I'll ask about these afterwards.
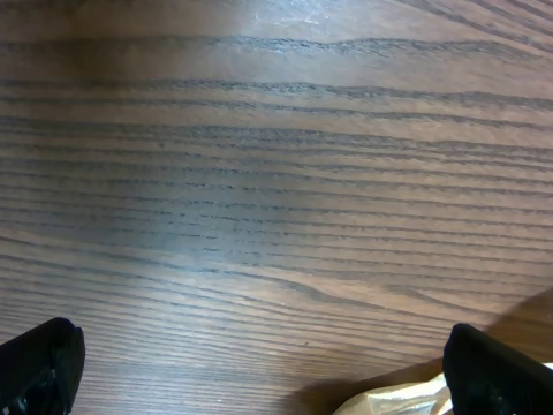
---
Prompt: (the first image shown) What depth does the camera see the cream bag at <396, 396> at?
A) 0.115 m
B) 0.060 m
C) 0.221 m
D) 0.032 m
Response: C)

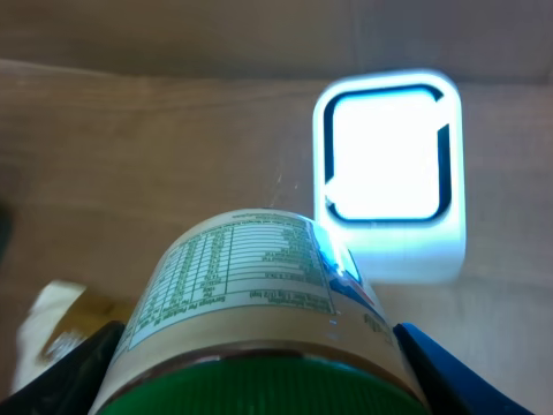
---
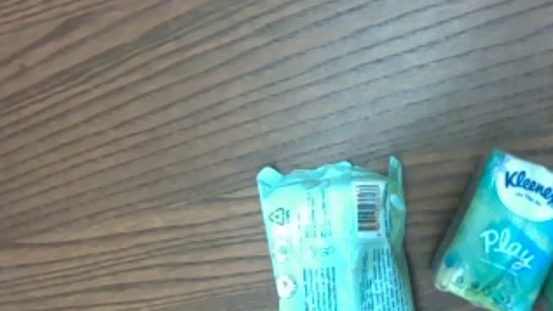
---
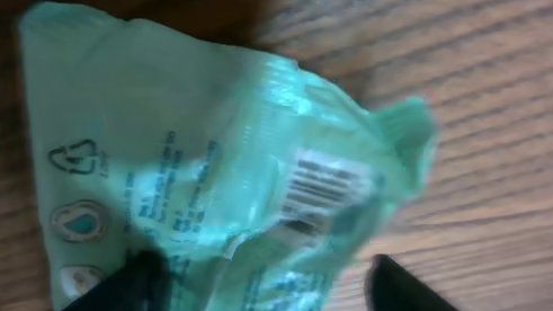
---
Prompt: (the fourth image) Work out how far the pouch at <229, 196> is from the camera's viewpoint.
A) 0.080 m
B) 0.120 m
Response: A)

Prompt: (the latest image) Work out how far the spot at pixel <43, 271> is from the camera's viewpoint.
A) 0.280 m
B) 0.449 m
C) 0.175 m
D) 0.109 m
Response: D)

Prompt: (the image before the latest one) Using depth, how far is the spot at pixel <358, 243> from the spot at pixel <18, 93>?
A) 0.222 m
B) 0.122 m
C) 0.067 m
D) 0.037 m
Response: A)

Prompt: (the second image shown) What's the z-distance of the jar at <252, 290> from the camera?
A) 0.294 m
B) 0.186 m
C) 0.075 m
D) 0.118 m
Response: C)

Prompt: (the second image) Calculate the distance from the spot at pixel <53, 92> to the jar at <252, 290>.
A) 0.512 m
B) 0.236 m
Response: A)

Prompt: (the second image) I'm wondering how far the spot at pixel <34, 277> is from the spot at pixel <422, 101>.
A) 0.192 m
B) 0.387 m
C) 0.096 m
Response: B)

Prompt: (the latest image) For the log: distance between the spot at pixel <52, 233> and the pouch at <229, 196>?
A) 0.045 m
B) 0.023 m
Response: A)

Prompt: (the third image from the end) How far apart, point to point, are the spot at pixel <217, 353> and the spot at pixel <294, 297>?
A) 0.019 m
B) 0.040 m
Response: A)

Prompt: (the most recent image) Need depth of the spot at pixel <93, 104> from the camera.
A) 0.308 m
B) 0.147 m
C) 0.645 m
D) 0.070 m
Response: D)

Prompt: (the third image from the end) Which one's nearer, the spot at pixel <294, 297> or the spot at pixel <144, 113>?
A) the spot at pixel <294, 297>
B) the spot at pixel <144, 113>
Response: A)

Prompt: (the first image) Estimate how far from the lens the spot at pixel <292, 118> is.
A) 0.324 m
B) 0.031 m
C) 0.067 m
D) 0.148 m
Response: D)

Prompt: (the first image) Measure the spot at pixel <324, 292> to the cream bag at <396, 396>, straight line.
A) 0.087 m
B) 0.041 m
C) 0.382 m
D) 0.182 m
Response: A)

